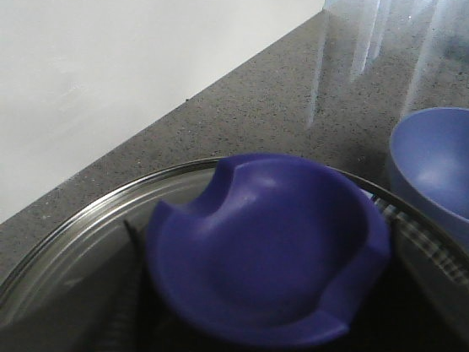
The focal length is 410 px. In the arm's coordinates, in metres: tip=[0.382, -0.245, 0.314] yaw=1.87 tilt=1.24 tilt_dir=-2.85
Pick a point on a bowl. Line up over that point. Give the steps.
Bowl: pixel (271, 261)
Where the gripper would land: (268, 250)
Error right in the image ≈ 0.000 m
Error up in the image ≈ -0.008 m
Image right, in the arm's axes = (cos(yaw), sin(yaw)) = (cos(1.87), sin(1.87)) = (-0.295, 0.956)
Image up, in the arm's axes = (-sin(yaw), cos(yaw)) = (-0.956, -0.295)
Move = error right × image right + error up × image up = 0.000 × (-0.295, 0.956) + (-0.008) × (-0.956, -0.295) = (0.008, 0.002) m
Target = tip + move = (0.382, -0.245) + (0.008, 0.002) = (0.390, -0.243) m
Length of the move = √(0.008² + 0.002²) = 0.008 m
Lined up before the move (within 0.02 m)? 0.008 < 0.02, so yes
